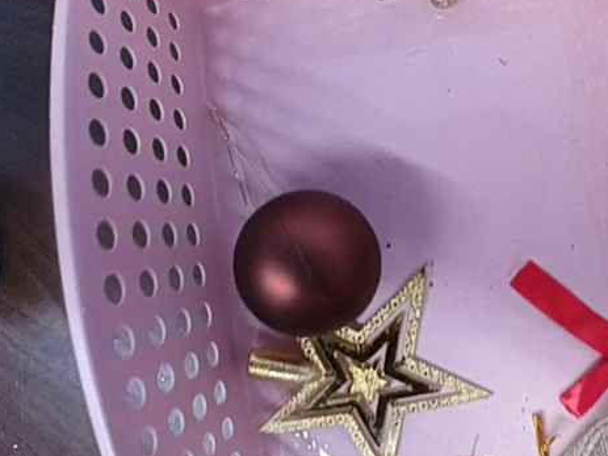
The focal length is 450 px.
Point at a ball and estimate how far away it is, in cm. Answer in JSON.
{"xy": [307, 255], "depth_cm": 13.1}
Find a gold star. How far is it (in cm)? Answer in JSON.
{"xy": [342, 385], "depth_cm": 16.7}
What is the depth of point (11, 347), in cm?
20.5
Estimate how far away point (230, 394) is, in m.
0.162
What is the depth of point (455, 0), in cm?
15.8
